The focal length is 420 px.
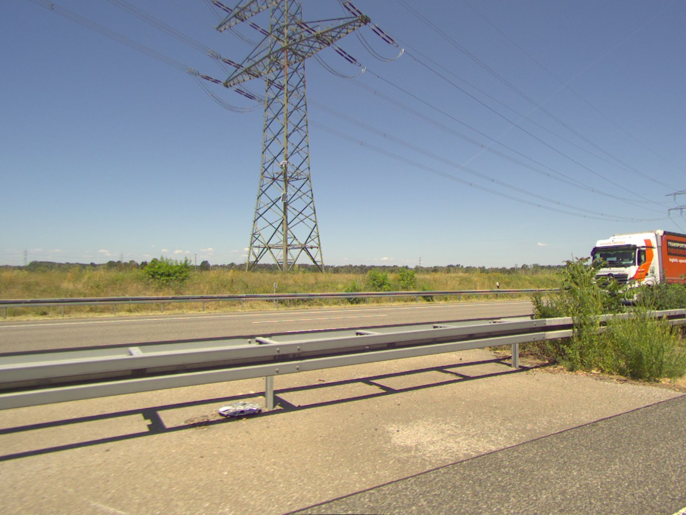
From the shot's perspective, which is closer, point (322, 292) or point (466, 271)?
point (322, 292)

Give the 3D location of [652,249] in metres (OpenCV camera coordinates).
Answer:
(17.64, -0.41, 23.91)

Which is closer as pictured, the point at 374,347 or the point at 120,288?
the point at 374,347

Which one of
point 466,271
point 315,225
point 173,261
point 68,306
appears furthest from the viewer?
point 315,225

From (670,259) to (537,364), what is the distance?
80.9 ft

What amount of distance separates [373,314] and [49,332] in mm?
10139

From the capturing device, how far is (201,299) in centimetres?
2159

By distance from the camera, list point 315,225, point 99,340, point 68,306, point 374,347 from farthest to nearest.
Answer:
point 315,225 → point 68,306 → point 99,340 → point 374,347

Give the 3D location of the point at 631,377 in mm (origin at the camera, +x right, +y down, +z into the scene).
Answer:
(3905, 1558, 5673)

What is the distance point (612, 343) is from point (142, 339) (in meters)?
9.00

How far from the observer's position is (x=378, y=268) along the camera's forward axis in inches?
1244

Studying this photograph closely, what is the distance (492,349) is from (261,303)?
18463mm

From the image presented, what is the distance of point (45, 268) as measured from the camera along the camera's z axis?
79.2 ft

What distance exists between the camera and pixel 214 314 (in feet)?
55.9

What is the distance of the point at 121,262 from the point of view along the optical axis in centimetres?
2547

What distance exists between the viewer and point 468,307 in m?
19.4

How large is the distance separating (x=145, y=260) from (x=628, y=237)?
2878cm

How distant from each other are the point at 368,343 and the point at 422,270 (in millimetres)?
32525

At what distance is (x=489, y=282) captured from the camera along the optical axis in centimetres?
3695

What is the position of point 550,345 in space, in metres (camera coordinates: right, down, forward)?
(3.43, 1.40, 6.96)

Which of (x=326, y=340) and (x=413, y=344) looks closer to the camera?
(x=326, y=340)

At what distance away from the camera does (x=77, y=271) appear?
23.5 metres

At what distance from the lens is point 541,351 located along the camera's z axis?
22.9ft
